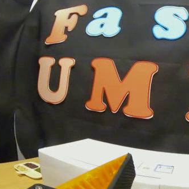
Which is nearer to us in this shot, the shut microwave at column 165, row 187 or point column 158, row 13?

shut microwave at column 165, row 187

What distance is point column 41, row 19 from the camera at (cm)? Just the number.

115.9

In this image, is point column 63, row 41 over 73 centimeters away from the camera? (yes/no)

yes

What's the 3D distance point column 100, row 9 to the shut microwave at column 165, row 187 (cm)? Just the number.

107.8

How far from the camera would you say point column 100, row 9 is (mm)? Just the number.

1009

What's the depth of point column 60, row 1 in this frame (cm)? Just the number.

112.5

